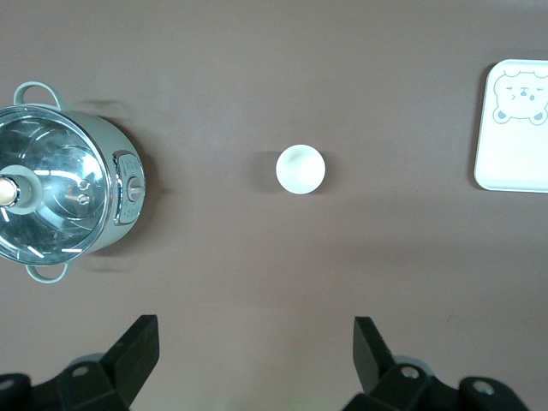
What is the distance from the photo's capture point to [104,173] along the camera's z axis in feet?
1.587

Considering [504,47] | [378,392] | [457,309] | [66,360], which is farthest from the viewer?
[66,360]

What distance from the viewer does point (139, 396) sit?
68.7 cm

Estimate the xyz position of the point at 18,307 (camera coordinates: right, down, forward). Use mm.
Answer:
(-524, 200, 668)

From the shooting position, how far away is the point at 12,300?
666 millimetres

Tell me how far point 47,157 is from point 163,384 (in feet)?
1.608

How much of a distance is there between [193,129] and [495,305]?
65.6cm

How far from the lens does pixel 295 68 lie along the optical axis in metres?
0.579

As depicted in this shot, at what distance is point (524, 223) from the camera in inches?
23.71

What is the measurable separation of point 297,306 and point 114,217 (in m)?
0.366

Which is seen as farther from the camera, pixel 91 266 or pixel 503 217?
pixel 91 266

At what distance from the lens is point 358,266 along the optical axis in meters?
0.627

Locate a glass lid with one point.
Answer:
[60, 193]

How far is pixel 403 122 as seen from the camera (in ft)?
1.920

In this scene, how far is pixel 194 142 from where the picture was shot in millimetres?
605

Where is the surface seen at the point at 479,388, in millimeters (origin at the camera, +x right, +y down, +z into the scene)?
(59, 52, 95)

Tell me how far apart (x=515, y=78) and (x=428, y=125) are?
15.9 centimetres

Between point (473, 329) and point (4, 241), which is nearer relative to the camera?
point (4, 241)
